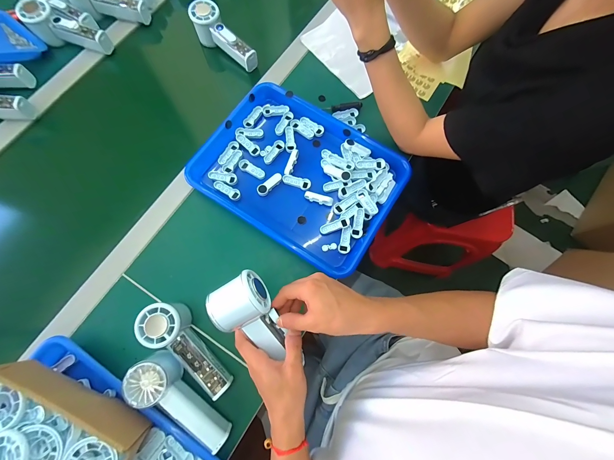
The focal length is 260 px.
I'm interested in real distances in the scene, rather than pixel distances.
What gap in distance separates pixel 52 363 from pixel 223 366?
0.244 m

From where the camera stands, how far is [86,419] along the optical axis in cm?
31.1

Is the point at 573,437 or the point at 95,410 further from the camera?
the point at 95,410

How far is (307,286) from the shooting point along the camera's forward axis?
1.004 feet

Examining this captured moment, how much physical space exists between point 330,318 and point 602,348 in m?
0.225

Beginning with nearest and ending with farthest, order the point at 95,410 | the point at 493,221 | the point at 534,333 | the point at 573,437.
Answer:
the point at 573,437 → the point at 534,333 → the point at 95,410 → the point at 493,221

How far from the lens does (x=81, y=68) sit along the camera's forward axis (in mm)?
529

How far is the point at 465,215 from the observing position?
0.670 metres

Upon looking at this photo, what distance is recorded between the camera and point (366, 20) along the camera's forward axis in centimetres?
35.0

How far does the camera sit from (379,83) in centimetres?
41.1

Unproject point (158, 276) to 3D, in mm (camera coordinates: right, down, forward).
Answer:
(-245, 76, 438)

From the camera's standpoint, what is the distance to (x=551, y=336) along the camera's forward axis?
0.786ft

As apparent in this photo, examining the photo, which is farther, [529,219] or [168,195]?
[529,219]

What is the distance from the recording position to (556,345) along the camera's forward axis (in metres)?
0.234

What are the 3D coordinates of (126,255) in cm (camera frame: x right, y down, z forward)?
(-29.8, 4.2, 43.6)

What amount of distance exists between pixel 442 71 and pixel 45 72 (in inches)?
32.12

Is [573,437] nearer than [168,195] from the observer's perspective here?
Yes

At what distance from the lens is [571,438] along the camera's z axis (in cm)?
16.0

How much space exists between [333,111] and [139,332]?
1.590 ft

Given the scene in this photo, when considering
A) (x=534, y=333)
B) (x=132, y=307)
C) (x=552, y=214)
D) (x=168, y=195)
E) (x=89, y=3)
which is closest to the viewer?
(x=534, y=333)

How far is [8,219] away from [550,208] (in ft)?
6.627

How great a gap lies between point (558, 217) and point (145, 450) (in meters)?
1.715

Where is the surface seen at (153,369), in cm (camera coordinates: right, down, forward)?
(-20.3, 18.4, 34.9)
